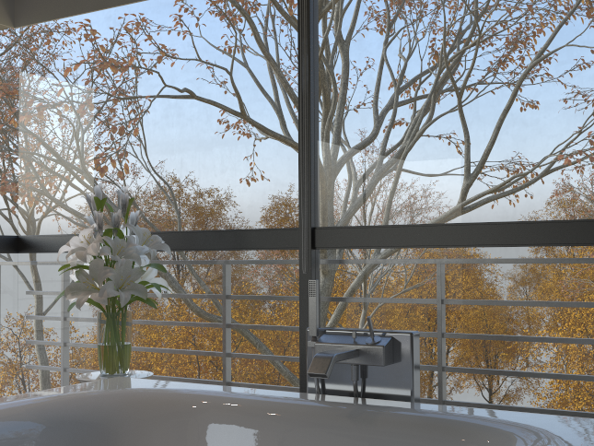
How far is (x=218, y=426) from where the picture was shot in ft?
8.75

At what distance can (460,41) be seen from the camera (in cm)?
1900

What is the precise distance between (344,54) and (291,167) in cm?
1127

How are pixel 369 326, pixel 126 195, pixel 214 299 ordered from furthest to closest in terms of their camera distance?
pixel 214 299 > pixel 126 195 > pixel 369 326

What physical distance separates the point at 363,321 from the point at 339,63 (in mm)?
36485

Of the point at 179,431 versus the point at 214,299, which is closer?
the point at 179,431

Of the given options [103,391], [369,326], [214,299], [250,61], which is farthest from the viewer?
[214,299]

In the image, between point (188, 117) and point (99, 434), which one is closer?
point (99, 434)

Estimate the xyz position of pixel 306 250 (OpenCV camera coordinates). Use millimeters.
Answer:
(39, 114, 3420)

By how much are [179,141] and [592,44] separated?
2945mm

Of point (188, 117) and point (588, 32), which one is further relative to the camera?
point (188, 117)

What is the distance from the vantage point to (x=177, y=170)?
5.89 meters

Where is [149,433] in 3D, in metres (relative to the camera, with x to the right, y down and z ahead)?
(-0.49, 0.70, 2.75)

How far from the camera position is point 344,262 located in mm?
6653

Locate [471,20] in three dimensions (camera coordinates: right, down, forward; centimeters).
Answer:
(377, -438, 1754)

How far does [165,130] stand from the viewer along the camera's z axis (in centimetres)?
616

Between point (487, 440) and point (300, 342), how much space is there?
1.35m

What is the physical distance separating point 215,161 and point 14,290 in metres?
2.33

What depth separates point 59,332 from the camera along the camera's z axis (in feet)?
21.4

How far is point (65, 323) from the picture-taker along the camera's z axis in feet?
28.9

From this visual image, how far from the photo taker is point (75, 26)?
6.98 metres

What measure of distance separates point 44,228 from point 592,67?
449 cm

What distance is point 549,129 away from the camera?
4604 mm
